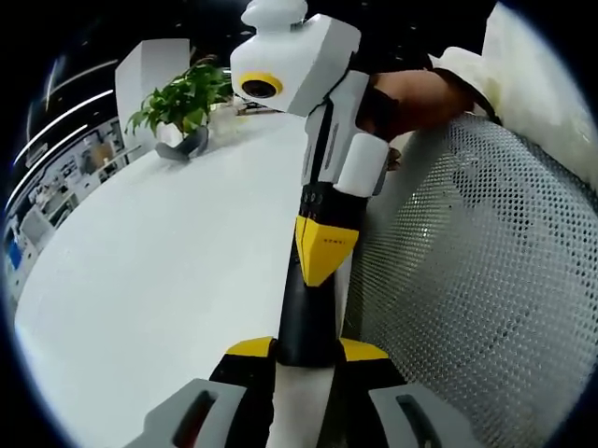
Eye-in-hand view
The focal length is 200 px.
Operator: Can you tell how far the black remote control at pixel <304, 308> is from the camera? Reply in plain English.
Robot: The distance from the camera to the black remote control at pixel <304, 308> is 121 millimeters.
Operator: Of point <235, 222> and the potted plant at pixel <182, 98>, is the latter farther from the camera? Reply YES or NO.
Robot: YES
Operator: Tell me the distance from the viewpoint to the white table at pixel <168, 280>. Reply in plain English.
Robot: Looking through the camera, the white table at pixel <168, 280> is about 162 millimeters away.
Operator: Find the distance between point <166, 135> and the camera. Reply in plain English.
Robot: The distance between the lens and point <166, 135> is 460 millimeters.
